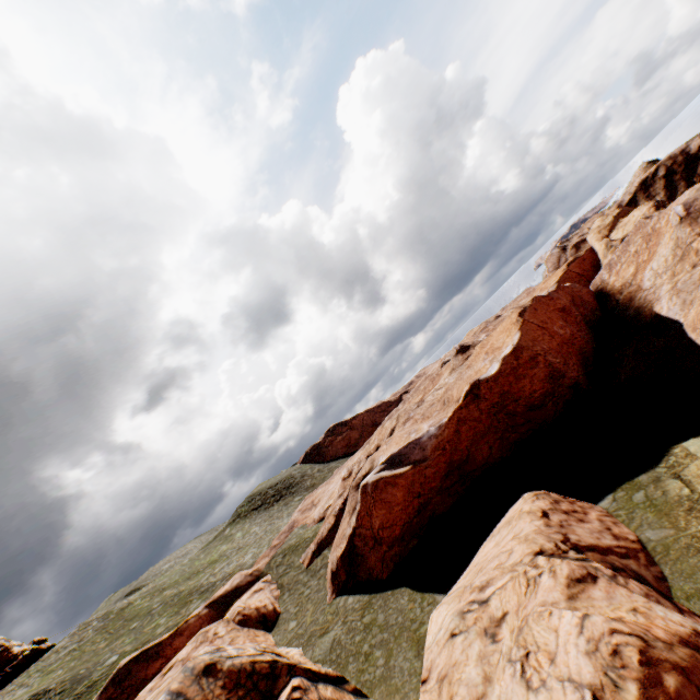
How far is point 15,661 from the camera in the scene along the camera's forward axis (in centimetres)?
4400

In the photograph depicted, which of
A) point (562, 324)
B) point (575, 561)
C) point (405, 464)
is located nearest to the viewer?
point (575, 561)

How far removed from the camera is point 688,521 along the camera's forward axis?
555 inches

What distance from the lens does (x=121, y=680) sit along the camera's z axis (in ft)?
82.8

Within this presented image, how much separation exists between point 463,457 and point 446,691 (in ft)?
53.4

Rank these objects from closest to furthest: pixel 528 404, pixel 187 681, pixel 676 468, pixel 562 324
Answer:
pixel 187 681, pixel 676 468, pixel 528 404, pixel 562 324

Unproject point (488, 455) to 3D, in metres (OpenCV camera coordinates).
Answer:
(10.59, 8.08, 26.80)

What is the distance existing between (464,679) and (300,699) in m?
6.89

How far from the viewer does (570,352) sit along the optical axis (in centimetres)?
3072

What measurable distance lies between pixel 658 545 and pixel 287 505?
4853 centimetres

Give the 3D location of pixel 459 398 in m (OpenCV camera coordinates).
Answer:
(8.51, 3.77, 27.09)

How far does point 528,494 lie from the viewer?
1862 cm

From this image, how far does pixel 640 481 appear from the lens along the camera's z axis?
17531 millimetres

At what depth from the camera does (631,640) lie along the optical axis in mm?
7910

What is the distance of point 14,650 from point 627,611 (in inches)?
2876

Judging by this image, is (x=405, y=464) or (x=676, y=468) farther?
(x=405, y=464)

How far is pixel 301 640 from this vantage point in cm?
2170

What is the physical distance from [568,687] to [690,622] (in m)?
3.66

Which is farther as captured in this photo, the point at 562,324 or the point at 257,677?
the point at 562,324

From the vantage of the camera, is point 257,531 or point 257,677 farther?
point 257,531

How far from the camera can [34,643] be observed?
4709 centimetres

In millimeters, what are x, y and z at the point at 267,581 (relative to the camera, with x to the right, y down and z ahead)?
(-7332, 20541, 31078)

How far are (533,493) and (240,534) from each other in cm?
4729
